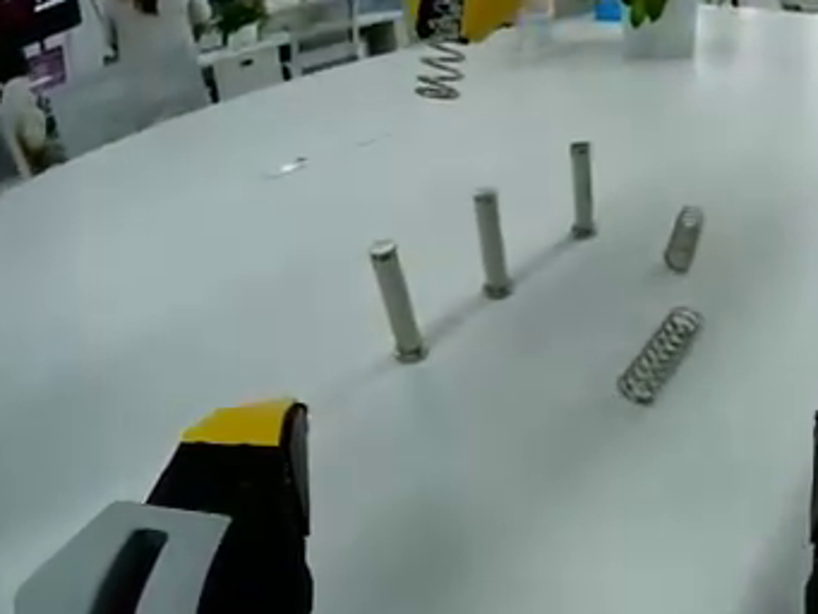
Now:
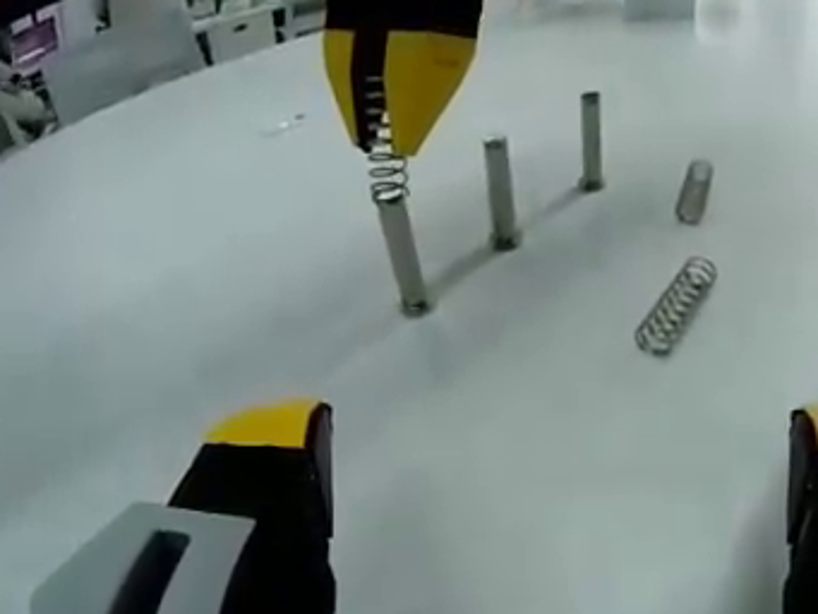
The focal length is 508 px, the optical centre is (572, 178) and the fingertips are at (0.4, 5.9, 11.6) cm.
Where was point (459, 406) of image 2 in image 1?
[448, 448]
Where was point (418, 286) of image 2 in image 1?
[413, 333]
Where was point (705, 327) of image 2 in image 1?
[691, 374]
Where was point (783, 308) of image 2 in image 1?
[768, 353]
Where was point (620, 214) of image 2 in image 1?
[611, 260]
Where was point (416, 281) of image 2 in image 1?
[410, 328]
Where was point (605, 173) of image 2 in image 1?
[597, 219]
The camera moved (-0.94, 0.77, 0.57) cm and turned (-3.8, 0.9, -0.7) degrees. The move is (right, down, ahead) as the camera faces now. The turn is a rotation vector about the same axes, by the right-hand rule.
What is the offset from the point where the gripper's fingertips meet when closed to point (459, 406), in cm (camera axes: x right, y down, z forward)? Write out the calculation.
Same point in image 1: (448, 448)
Lens distortion: too large to triangulate
Depth ≈ 16.6 cm
Right of the camera ≈ -4.0 cm
Down from the camera ≈ 8.2 cm
From the fingertips = (right, down, depth) - fingertips = (-4.0, 8.2, 16.6) - (0.4, 5.9, 11.6) = (-4.4, 2.3, 5.0) cm
Is that point where the fingertips would close? no
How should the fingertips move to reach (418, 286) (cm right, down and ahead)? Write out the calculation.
Same point in image 1: (413, 333)
Lens distortion: too large to triangulate
Depth ≈ 20.7 cm
Right of the camera ≈ -6.6 cm
Down from the camera ≈ 4.6 cm
From the fingertips = (right, down, depth) - fingertips = (-6.6, 4.6, 20.7) - (0.4, 5.9, 11.6) = (-7.0, -1.3, 9.1) cm
Is that point where the fingertips would close? no
